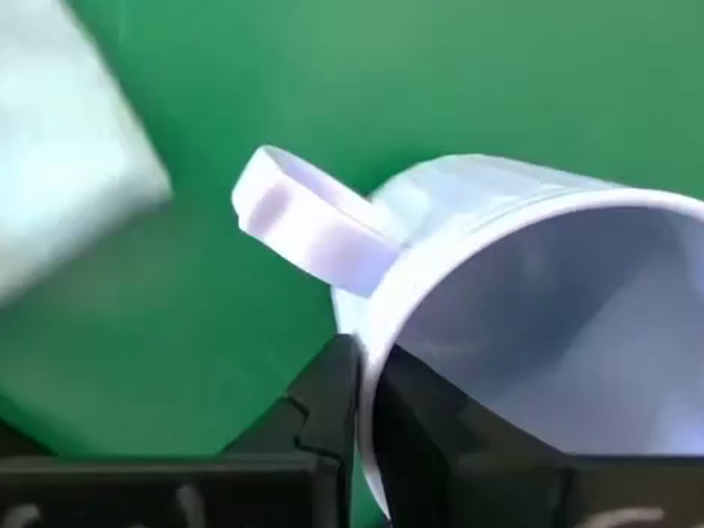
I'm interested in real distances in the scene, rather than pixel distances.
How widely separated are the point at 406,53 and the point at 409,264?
0.382 feet

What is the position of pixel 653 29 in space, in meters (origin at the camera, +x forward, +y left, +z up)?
(0.208, -0.123, 0.096)

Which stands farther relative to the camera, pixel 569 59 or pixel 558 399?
pixel 569 59

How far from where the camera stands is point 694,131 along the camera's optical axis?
0.228 m

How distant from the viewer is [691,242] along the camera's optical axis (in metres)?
0.113

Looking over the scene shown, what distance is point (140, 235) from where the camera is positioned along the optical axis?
7.07 inches

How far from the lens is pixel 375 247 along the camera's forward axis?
11.0 cm

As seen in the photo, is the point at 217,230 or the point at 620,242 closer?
the point at 620,242

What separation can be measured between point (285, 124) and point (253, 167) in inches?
2.91

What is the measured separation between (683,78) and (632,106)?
2.5cm

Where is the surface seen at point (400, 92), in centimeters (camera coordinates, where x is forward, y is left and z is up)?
(19.0, -1.8, 6.6)

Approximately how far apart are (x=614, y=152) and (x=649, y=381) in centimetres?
12.6

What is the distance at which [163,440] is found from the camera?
8.42 inches

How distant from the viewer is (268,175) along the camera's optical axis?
10.8 centimetres

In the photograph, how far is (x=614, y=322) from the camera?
0.471ft

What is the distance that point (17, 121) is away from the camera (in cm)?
15.2

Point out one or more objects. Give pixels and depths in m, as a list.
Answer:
- pale blue-grey cup (552,313): 0.159 m
- handle (304,221): 0.110 m
